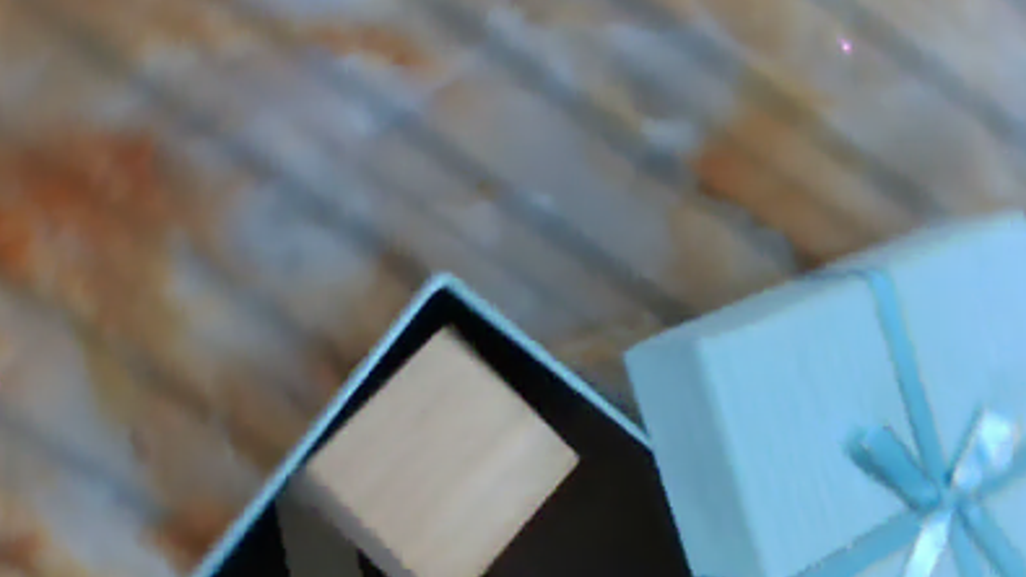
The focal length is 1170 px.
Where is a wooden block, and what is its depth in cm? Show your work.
Position in the image: (435, 476)
Edges: (367, 406), (508, 540)
Apparent span = sqrt((508 - 367)^2 + (540 - 406)^2) = 195 px
True span ≈ 5.8 cm
Depth = focal length * true span / apparent span = 1170 * 5.8 / 195 = 34.8 cm
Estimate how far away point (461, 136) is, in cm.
40.5
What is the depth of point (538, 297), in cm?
40.9
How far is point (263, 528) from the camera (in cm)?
40.0
